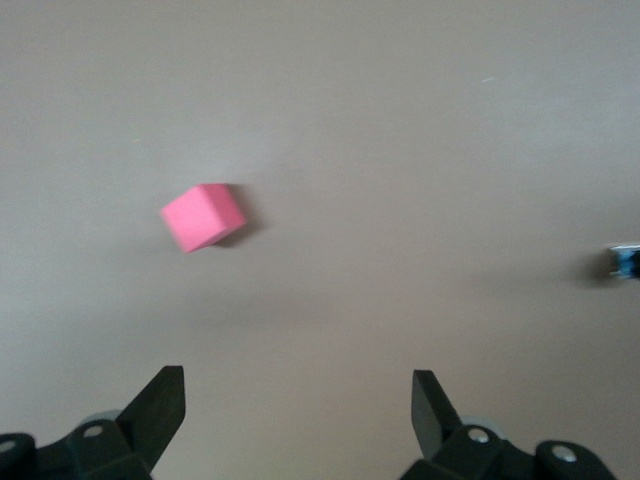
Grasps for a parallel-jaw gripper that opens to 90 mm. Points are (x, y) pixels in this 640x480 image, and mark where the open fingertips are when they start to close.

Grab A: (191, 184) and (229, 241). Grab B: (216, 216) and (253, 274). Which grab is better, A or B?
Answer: A

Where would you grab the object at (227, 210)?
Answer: [[190, 183], [216, 252]]

